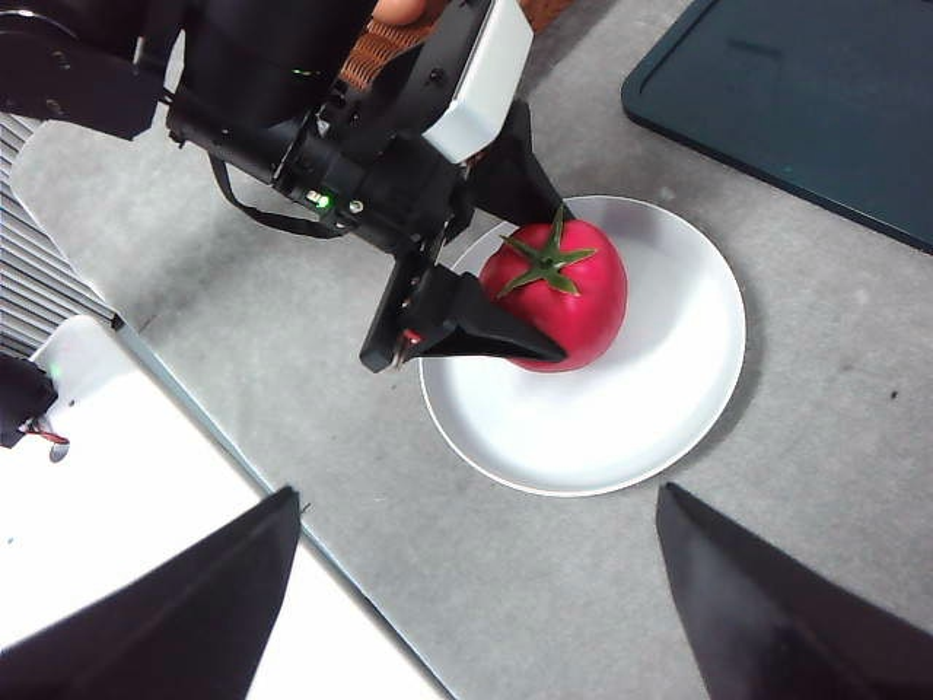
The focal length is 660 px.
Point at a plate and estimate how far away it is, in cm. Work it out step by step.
Location: (598, 429)
Opposite edges: (490, 476), (708, 240)
Size in pixels = √((708 - 490)² + (476 - 240)²) = 321 px
Real size ≈ 17.8 cm
Distance from the camera = focal length · real size / size in pixels = 660 · 17.8 / 321 = 36.6 cm
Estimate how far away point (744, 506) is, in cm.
32.3
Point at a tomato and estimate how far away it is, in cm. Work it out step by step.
Location: (556, 276)
Opposite edges: (533, 224), (586, 363)
Size in pixels = √((586 - 533)² + (363 - 224)²) = 149 px
Real size ≈ 7.6 cm
Distance from the camera = focal length · real size / size in pixels = 660 · 7.6 / 149 = 33.7 cm
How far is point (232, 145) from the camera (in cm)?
25.7
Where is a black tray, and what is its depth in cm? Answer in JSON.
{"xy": [808, 94], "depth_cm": 39.5}
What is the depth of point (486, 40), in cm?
21.8
